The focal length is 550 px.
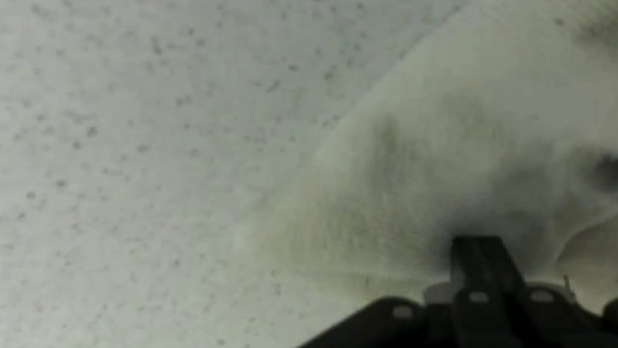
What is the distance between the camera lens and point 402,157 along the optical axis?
0.154 m

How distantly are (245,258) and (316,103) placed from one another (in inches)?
2.41

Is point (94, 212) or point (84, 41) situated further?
point (94, 212)

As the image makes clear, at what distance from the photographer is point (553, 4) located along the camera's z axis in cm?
13.7

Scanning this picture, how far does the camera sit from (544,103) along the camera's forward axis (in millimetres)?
147

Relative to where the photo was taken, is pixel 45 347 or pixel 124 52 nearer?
pixel 124 52

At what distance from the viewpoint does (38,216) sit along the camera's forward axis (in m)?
0.176

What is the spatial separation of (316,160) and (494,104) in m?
0.053

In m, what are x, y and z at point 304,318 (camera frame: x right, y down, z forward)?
(-0.002, 0.054, 0.203)

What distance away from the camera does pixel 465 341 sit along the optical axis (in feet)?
0.325

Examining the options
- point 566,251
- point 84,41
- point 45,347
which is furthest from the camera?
point 45,347

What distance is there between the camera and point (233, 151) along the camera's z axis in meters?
0.166

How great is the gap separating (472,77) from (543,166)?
3.4cm

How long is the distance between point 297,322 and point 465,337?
0.112m

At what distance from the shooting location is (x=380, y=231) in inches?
6.33

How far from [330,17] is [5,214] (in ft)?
0.370

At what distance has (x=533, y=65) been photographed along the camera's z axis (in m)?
0.143

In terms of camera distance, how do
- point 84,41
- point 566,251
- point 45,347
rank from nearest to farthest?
point 84,41
point 566,251
point 45,347

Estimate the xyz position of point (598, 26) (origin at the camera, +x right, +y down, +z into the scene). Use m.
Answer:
(0.075, -0.038, 0.138)

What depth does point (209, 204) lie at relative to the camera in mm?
176

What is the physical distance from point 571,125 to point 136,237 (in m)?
0.136

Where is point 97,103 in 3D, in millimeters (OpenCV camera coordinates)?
(-56, -19, 157)
